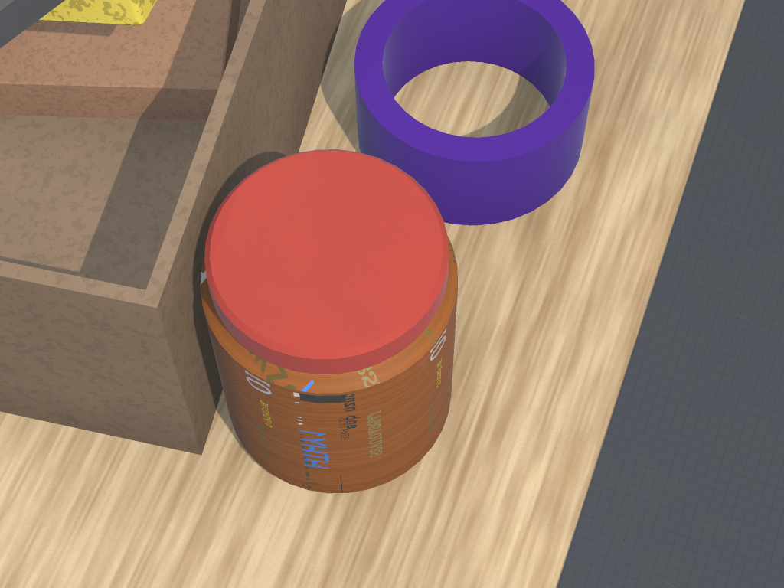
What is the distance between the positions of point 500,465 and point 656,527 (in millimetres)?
915

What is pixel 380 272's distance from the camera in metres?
0.492

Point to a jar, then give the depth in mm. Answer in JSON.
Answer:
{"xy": [332, 318], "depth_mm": 484}

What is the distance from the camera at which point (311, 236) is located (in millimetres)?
499

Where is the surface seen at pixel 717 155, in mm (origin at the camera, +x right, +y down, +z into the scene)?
(364, -155, 1669)

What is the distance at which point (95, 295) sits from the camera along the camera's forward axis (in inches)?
18.99

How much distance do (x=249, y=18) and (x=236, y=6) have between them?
0.479 feet

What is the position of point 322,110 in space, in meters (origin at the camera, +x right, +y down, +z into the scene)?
(-0.031, -0.082, 0.665)

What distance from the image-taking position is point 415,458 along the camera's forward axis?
22.43 inches

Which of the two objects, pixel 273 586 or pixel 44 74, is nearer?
pixel 273 586

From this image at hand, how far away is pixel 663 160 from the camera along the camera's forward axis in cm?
65.1

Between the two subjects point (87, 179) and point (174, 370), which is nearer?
point (174, 370)

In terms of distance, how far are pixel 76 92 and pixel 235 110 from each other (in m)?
0.142

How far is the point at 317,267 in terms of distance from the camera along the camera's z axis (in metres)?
0.493

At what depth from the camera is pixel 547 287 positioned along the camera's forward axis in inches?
24.41

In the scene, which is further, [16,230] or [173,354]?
[16,230]

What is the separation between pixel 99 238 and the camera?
63.0 centimetres

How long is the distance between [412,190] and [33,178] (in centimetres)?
21.3
